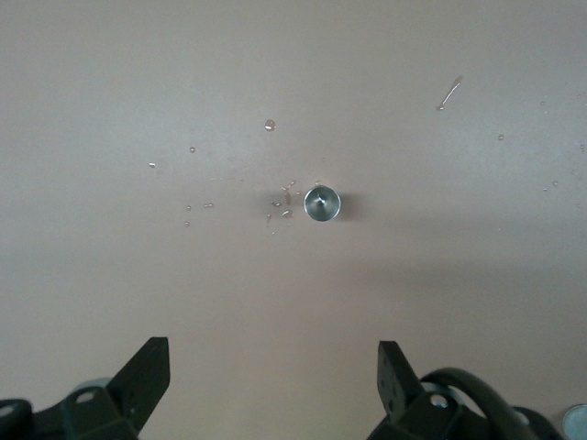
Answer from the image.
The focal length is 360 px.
The camera is separated from the surface at 500,278 by 59.4 cm.
Taking depth into account, the surface at 6,128 and the surface at 500,278 are 86.9 cm apart.
The camera is separated from the surface at 43,321 by 64.4 cm.
The distance from the camera to the surface at 559,375 comes out to 61.4 cm.
The surface at 246,317 lies at roughly 62.4 cm from the camera.
Between the surface at 414,137 and the surface at 176,427, the one lying at greater depth is the surface at 176,427.
